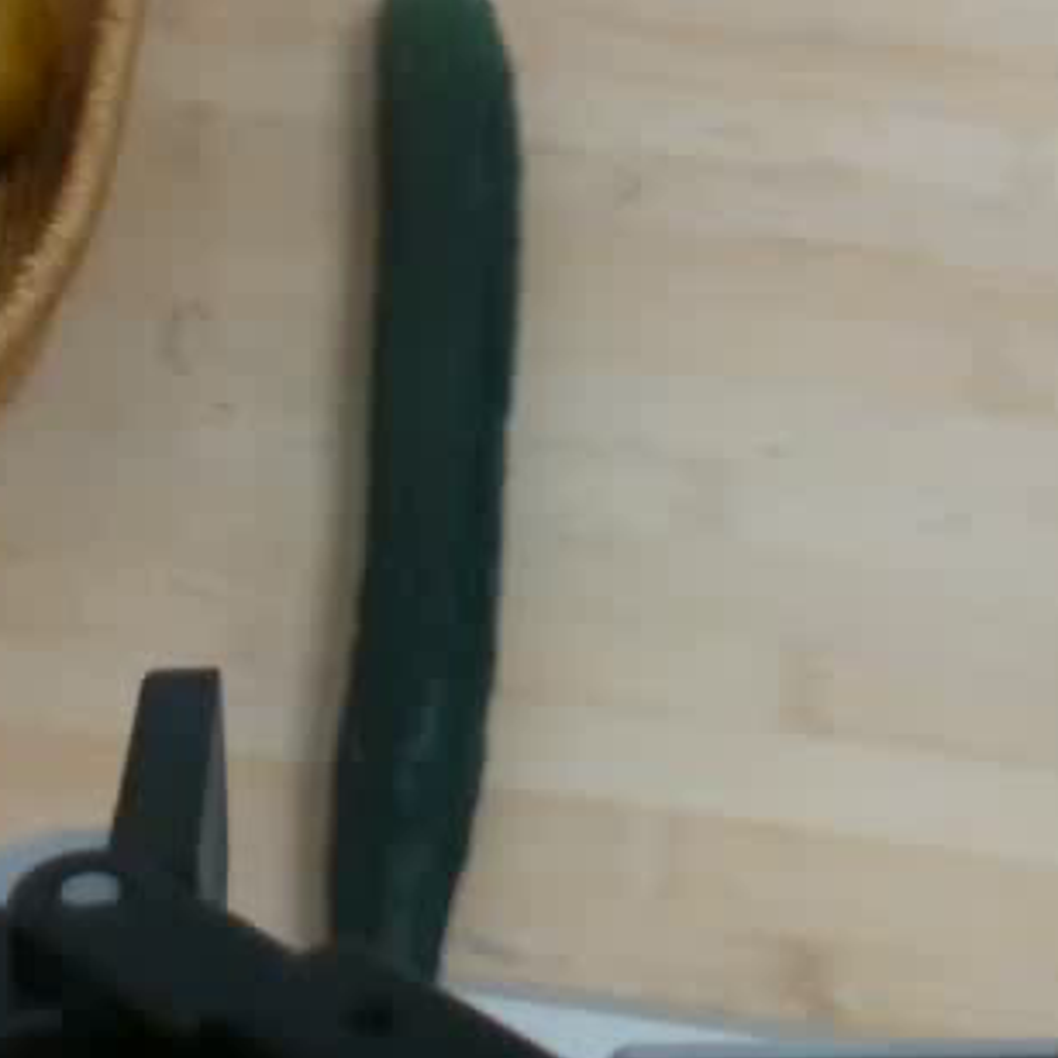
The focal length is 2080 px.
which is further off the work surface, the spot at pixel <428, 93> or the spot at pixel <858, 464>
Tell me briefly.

The one that's higher is the spot at pixel <428, 93>.

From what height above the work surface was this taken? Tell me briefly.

The lens's height over the work surface is 47.3cm.

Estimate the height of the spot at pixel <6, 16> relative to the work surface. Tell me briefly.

Measured up from the work surface, the spot at pixel <6, 16> is at 6.4cm.

